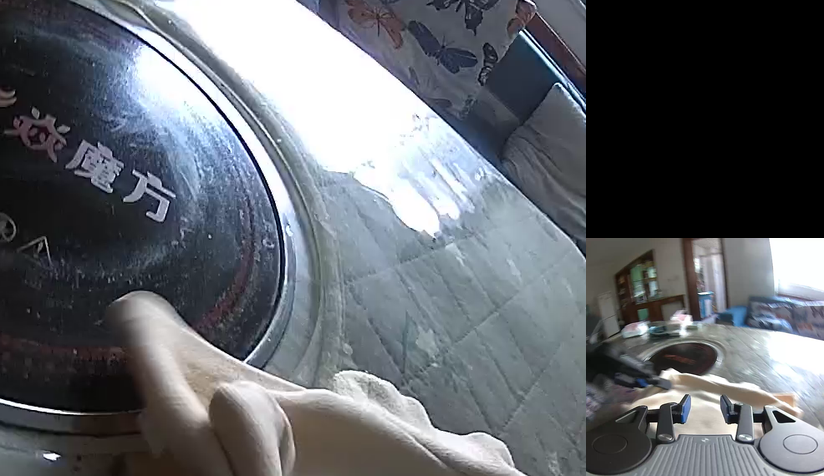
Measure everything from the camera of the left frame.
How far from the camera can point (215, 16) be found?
39.4 cm

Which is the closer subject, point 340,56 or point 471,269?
point 471,269

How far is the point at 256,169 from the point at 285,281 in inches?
2.78

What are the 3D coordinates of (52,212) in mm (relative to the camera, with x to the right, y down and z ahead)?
(-84, -11, 208)

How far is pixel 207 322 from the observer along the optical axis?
8.86 inches

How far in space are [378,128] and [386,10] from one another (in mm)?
1518

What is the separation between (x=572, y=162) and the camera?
215.8 centimetres

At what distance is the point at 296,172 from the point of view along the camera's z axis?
333 mm

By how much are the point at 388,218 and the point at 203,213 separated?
14.6cm

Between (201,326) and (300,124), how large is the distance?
184mm

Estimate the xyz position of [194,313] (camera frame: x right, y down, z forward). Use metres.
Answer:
(-0.036, 0.027, 0.223)

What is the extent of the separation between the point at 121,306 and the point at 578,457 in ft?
1.124

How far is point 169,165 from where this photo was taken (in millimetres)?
268

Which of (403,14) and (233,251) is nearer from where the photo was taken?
(233,251)

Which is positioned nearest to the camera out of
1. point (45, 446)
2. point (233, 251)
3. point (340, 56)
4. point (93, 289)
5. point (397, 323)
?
point (45, 446)

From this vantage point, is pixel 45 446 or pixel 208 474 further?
pixel 45 446

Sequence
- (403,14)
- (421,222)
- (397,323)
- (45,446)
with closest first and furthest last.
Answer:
(45,446) < (397,323) < (421,222) < (403,14)

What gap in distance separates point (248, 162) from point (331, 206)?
0.053 meters

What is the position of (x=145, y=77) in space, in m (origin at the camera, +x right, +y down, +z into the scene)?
(-0.071, -0.082, 0.298)

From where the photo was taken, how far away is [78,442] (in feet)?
0.528

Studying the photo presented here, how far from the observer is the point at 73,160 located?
23.0 centimetres

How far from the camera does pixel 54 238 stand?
0.661ft

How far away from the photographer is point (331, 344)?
0.858ft
